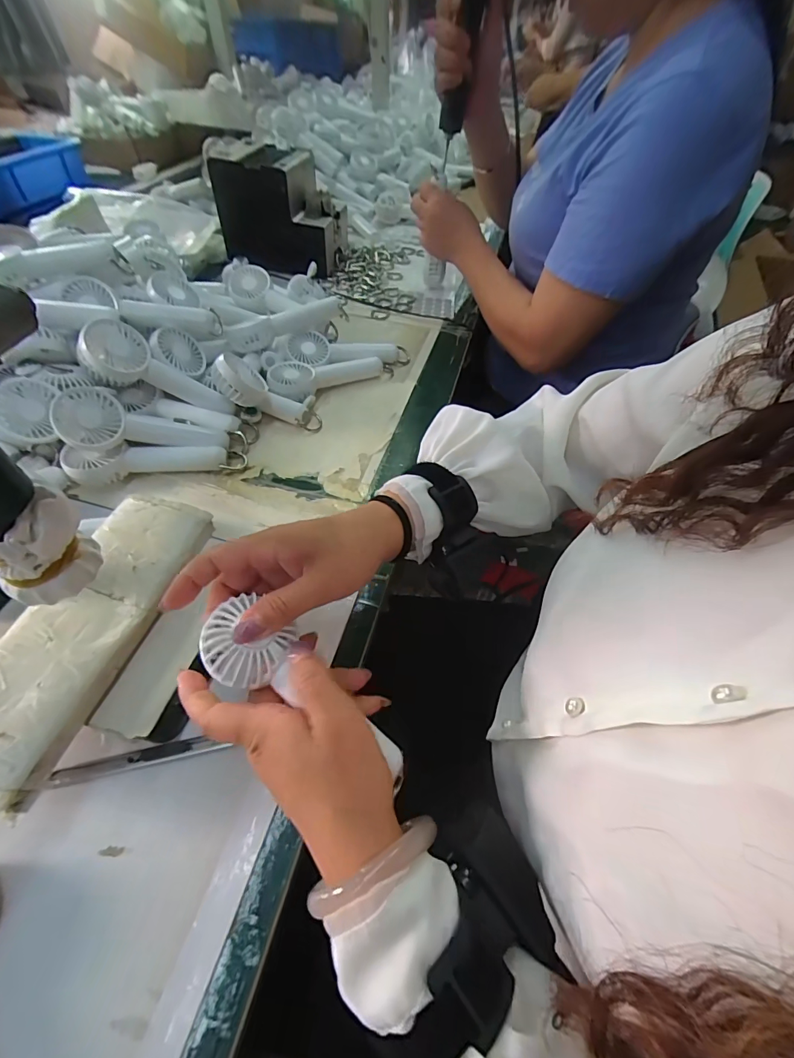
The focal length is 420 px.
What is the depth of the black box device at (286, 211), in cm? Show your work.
Edges: (216, 211), (347, 211)
True span ≈ 21.8 cm
Apparent span = 347 − 216 = 131 px
Distance = focal length × true span / apparent span = 420 × 21.8 / 131 = 69.9 cm
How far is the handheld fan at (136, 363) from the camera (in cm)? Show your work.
Edges: (96, 319), (227, 416)
True span ≈ 17.5 cm
Apparent span = √((227 − 96)² + (416 − 319)²) = 163 px
Distance = focal length × true span / apparent span = 420 × 17.5 / 163 = 45.1 cm
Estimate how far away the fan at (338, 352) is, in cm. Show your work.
Edges: (286, 348), (403, 349)
True span ≈ 15.7 cm
Apparent span = √((403 − 286)² + (349 − 348)²) = 117 px
Distance = focal length × true span / apparent span = 420 × 15.7 / 117 = 56.4 cm
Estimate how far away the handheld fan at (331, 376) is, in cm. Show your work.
Edges: (265, 378), (383, 373)
True span ≈ 15.0 cm
Apparent span = √((383 − 265)² + (378 − 373)²) = 118 px
Distance = focal length × true span / apparent span = 420 × 15.0 / 118 = 53.4 cm
